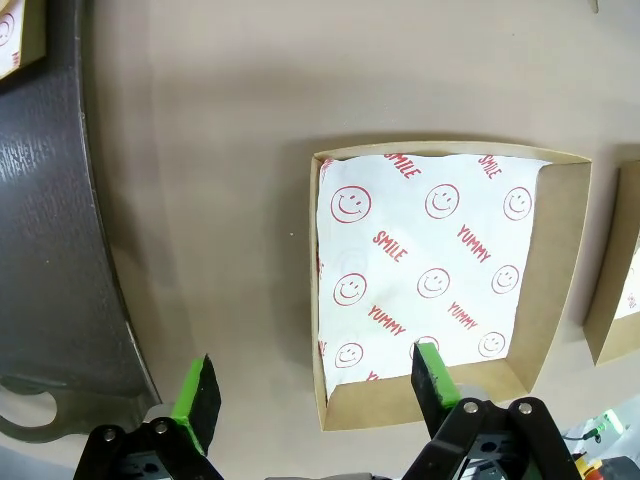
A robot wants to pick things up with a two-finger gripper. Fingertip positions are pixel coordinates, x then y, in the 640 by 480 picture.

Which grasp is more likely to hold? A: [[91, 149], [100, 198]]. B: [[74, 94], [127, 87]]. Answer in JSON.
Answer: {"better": "B", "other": "finger_hits_object"}

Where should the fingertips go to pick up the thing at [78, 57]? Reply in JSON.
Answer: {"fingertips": [[77, 126], [128, 124]]}

